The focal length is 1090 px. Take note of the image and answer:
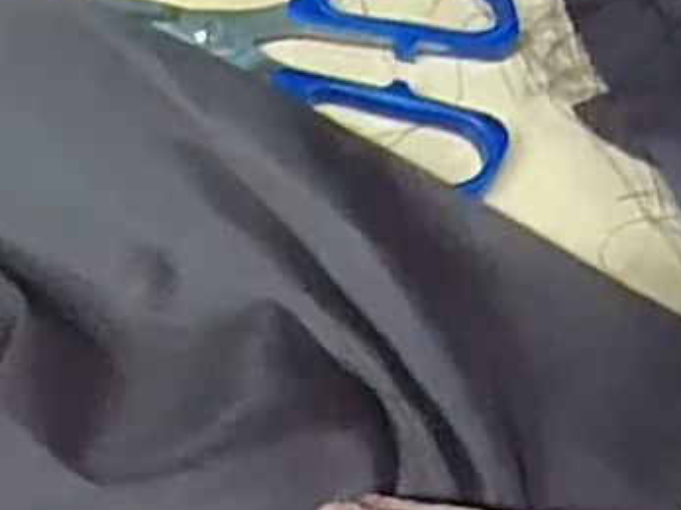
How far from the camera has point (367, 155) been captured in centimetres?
35.1

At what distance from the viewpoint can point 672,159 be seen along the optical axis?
0.380 meters

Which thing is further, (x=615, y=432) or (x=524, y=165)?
(x=524, y=165)

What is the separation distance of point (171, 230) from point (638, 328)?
0.490 feet

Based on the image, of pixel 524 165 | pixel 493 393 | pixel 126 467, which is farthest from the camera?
pixel 524 165

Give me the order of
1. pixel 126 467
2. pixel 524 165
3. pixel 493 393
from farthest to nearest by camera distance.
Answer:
pixel 524 165 > pixel 493 393 > pixel 126 467

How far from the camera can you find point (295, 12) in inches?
15.01

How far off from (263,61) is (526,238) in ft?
0.344

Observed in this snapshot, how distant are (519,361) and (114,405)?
0.125 metres

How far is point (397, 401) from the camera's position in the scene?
333 mm

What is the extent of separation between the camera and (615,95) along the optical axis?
39.4 centimetres

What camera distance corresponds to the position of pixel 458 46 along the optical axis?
0.389 metres

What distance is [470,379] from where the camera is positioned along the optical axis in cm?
32.7

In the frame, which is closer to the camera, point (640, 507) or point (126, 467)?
point (126, 467)

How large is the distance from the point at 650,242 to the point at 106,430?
0.192 m

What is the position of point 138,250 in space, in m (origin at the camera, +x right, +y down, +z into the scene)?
(-0.064, -0.002, 0.341)

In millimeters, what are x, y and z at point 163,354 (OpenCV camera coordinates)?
(-52, 29, 319)

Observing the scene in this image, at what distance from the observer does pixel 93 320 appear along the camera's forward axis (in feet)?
1.071

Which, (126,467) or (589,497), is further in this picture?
(589,497)

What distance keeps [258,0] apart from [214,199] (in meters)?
0.082

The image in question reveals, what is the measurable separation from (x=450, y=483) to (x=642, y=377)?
0.072 m

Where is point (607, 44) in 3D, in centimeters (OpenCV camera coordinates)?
(9.3, -7.5, 40.2)

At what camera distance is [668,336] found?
35.7 centimetres
